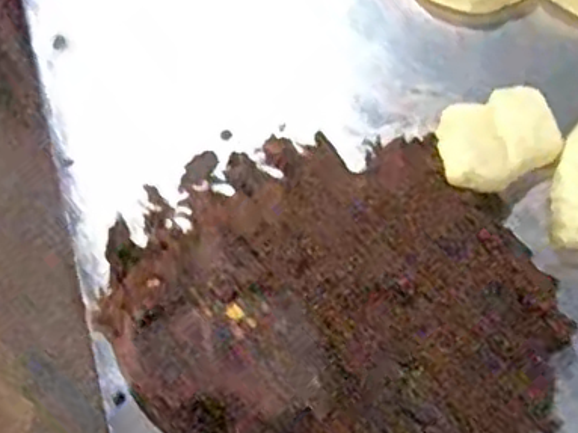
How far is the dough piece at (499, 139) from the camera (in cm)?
60.0
